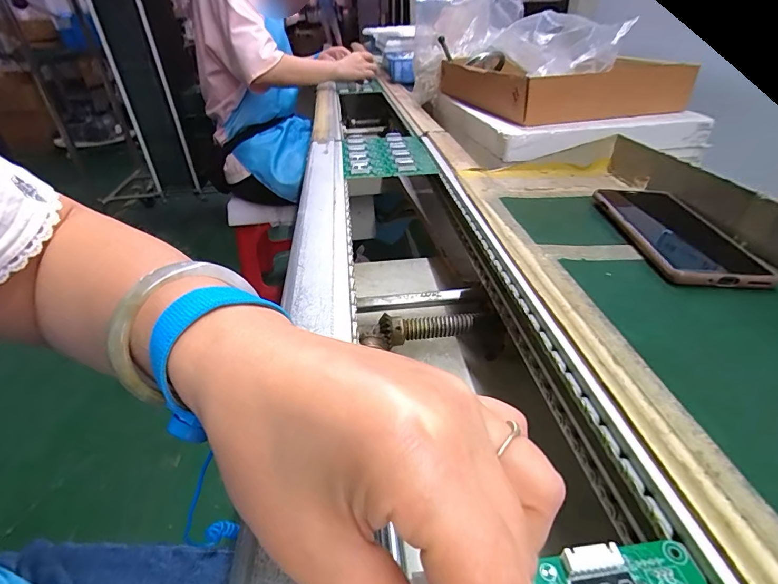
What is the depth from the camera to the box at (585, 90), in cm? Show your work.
Edges: (440, 90), (693, 87)
Actual size parallel to the image plane: about 42.6 cm
Apparent size = sqrt((693 - 440)^2 + (90 - 87)^2) = 253 px
Focal length: about 410 px
Depth = focal length * actual size / apparent size = 410 * 42.6 / 253 = 69.0 cm
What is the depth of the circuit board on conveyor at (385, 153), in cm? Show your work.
Edges: (343, 160), (432, 157)
Actual size parallel to the image plane: about 13.9 cm
Apparent size = sqrt((432 - 343)^2 + (160 - 157)^2) = 89 px
Depth = focal length * actual size / apparent size = 410 * 13.9 / 89 = 64.0 cm
